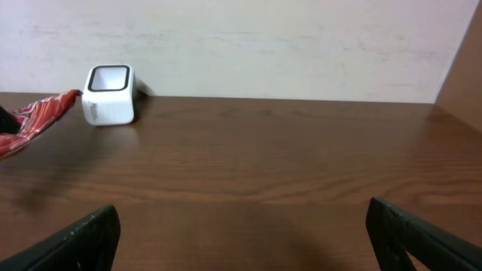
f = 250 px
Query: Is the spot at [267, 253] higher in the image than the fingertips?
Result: No
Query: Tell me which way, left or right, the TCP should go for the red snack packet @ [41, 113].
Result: Left
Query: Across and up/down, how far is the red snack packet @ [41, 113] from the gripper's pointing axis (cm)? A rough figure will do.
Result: Left 24 centimetres / down 3 centimetres
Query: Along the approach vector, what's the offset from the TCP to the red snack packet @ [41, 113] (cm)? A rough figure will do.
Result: 20 centimetres
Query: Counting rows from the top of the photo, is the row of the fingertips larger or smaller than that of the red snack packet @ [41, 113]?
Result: Larger
